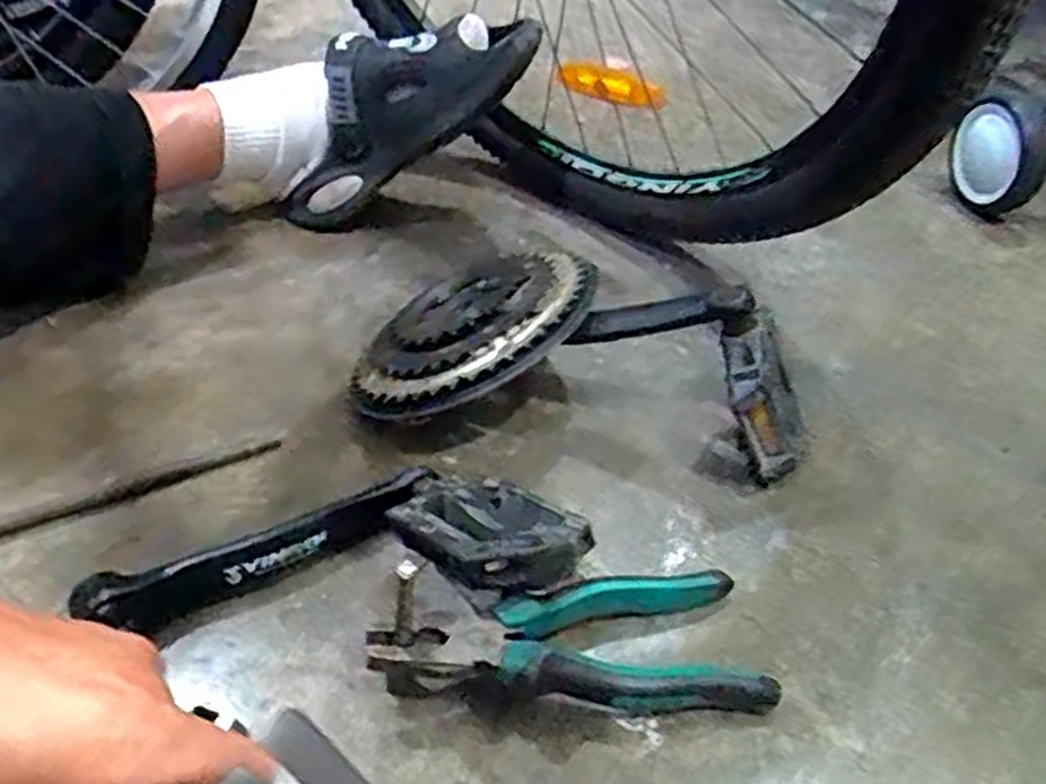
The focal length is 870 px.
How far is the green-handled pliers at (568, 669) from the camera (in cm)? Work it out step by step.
Edge pixels: (385, 683), (780, 685)
Physical size parallel to the image plane ≈ 18.9 cm
Size in pixels = sqrt((780 - 385)^2 + (685 - 683)^2) = 395 px
Distance = focal length * physical size / size in pixels = 870 * 18.9 / 395 = 41.6 cm
